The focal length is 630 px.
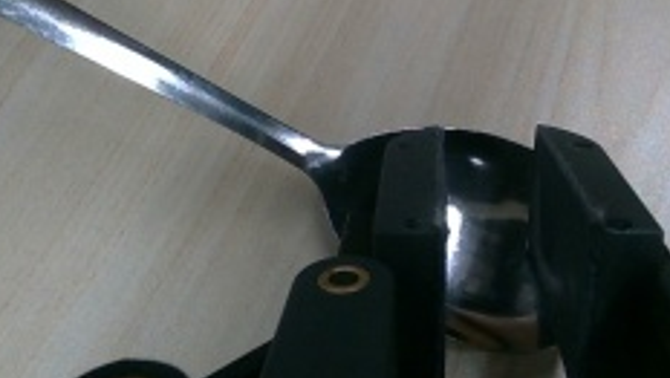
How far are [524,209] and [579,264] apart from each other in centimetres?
2.2

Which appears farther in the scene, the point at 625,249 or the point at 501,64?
the point at 501,64

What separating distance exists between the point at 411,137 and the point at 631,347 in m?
0.041

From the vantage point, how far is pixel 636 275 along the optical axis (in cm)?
6.6

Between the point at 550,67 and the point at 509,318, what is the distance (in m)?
0.058

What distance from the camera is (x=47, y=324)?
12.2cm

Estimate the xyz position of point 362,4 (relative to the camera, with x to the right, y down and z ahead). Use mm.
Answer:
(6, -40, 135)

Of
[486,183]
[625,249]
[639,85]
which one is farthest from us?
[639,85]

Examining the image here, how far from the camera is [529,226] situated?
9.1 cm

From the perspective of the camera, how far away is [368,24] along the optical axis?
133 millimetres

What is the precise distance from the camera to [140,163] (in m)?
0.130

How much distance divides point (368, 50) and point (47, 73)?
6.8 centimetres

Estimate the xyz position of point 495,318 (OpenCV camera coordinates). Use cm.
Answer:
(2.3, 1.8, 8.8)

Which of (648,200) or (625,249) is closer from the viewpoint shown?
(625,249)

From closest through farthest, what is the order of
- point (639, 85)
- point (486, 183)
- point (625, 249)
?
point (625, 249) < point (486, 183) < point (639, 85)

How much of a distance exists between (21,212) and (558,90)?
0.351ft

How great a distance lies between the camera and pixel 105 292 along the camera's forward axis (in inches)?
4.82

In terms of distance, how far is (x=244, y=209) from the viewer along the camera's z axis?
0.405 ft

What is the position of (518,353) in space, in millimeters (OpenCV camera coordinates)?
(29, 26, 97)

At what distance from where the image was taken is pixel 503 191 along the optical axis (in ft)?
0.310

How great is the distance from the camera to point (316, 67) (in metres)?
0.131

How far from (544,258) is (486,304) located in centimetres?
1.1
